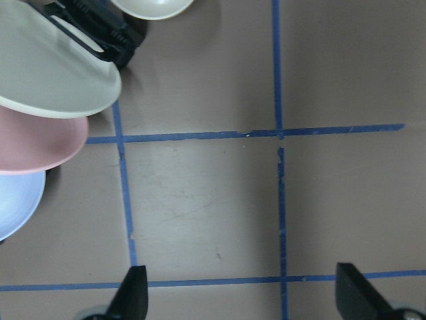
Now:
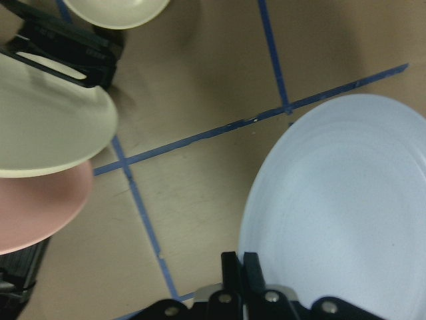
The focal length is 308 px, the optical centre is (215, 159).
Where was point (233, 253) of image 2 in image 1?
on the gripper
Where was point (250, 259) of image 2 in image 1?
on the gripper
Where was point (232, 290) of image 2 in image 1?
on the gripper
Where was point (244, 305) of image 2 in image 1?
on the gripper
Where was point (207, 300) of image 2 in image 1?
on the gripper
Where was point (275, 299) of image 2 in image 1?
on the gripper
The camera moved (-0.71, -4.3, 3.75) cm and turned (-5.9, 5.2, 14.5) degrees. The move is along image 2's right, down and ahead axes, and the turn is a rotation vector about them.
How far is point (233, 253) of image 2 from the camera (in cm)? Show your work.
Match in image 1: it moves with the camera, so can't triangulate
Estimated depth ≈ 15.6 cm
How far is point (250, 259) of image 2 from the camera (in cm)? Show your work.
Match in image 1: it moves with the camera, so can't triangulate
Estimated depth ≈ 14.7 cm
